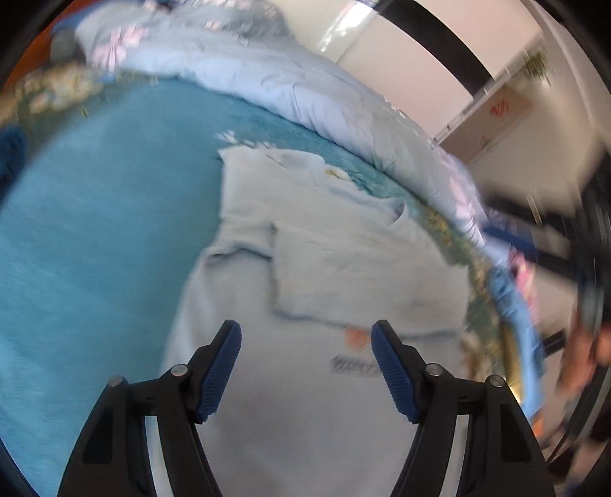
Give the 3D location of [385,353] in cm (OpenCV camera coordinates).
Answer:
(3.5, 3.9, 9.1)

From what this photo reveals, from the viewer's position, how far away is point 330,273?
0.729ft

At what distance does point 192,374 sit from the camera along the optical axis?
0.07 m

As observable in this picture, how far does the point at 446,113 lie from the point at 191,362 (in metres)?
2.08

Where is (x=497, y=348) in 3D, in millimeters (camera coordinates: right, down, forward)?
(421, 186, 358)

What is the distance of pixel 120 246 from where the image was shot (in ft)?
0.45

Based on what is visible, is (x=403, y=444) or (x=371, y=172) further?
(x=371, y=172)

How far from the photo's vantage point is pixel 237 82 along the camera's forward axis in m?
0.30

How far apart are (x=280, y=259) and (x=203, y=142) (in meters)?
0.18

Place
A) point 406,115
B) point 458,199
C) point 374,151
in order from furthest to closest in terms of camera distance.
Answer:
point 406,115, point 458,199, point 374,151

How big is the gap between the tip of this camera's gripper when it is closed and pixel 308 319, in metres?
0.05

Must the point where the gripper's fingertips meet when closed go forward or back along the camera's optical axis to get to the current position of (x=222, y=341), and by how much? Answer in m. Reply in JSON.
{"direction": "back", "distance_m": 0.040}

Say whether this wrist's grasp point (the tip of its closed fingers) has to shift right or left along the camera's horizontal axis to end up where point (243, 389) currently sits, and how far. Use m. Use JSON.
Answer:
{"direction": "left", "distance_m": 0.038}

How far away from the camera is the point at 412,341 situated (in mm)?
232

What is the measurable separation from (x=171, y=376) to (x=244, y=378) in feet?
0.25

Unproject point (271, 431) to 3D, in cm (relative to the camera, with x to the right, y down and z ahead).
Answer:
(-2.1, 10.8, 12.2)

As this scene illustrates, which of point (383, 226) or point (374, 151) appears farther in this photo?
point (374, 151)

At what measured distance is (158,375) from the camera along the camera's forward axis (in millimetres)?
113

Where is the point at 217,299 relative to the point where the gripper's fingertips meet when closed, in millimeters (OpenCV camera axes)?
(-60, -10, 21)

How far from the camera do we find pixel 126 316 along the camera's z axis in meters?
0.12

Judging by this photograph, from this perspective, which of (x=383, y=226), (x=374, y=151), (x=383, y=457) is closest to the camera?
(x=383, y=457)

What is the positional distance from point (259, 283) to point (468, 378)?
33.2 centimetres

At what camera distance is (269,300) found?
174 mm

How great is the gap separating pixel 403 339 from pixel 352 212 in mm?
169

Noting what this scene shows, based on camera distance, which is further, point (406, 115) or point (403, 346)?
point (406, 115)

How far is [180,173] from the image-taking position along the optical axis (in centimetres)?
20.0

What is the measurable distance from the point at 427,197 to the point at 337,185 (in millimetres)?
278
